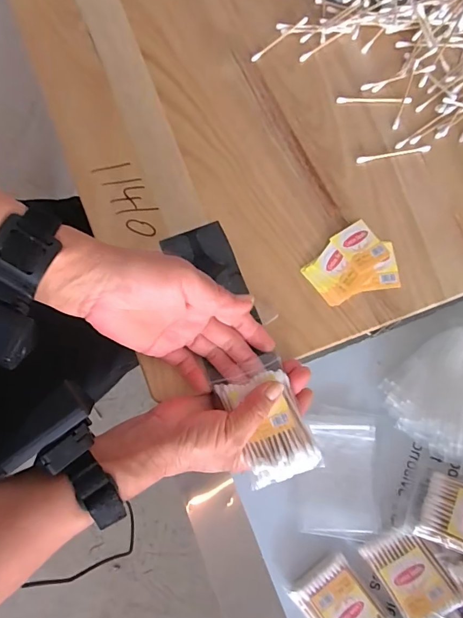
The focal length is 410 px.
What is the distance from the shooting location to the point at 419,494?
38.1cm

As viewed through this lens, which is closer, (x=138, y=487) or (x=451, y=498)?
(x=138, y=487)

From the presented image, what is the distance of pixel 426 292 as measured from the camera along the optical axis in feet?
1.290

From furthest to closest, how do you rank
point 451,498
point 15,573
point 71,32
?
point 71,32 → point 451,498 → point 15,573

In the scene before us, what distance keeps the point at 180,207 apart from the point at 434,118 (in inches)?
10.26

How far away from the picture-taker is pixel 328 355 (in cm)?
41.9

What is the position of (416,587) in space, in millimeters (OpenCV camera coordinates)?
(152, 238, 335)

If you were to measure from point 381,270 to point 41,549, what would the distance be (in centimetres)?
35.0

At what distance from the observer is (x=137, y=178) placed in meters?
0.405

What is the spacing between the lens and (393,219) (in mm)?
415

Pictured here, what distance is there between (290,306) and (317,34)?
0.941 ft

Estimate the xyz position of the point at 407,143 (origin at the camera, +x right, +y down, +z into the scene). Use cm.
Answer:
(16.1, -14.7, 43.7)

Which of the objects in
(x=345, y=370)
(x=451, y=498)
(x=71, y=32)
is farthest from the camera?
(x=71, y=32)

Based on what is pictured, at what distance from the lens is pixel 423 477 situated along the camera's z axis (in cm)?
38.8

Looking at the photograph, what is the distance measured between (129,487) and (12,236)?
0.609 feet

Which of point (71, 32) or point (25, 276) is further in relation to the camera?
point (71, 32)

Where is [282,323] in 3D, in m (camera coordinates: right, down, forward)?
(0.041, 0.019, 0.374)

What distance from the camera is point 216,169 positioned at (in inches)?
16.46

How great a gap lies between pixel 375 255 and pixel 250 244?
11.2 cm

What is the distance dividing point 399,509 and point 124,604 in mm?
634

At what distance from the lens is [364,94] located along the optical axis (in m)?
0.452

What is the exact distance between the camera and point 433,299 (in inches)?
15.45

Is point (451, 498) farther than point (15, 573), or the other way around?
point (451, 498)
